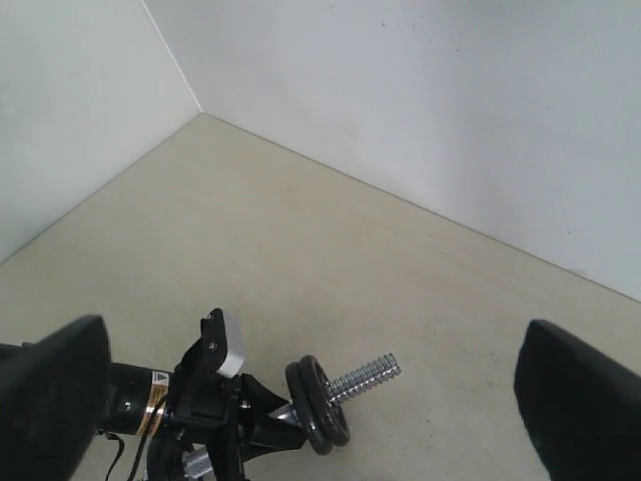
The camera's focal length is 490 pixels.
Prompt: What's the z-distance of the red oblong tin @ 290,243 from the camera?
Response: I can't tell, because I don't see any red oblong tin.

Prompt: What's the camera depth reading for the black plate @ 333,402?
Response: Approximately 18.5 inches.

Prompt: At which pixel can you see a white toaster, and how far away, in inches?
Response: I can't find the white toaster in this picture.

